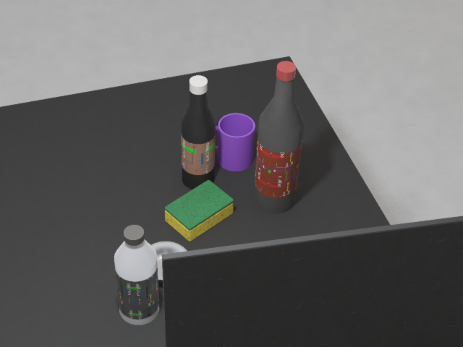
From the lens, the sponge at pixel x=199, y=210 is about 1.54 m away.
Relative to the camera, the mug at pixel x=233, y=147 sits at a depth of 1.62 m.
From the lens, point x=283, y=170 is about 1.51 m away.
Looking through the camera, the bottle at pixel x=279, y=146 is about 1.47 m away.
Between the bottle at pixel x=279, y=146 and the sponge at pixel x=199, y=210, the distance is 0.19 m.
Point x=133, y=319 has a depth from the camera of 1.40 m.
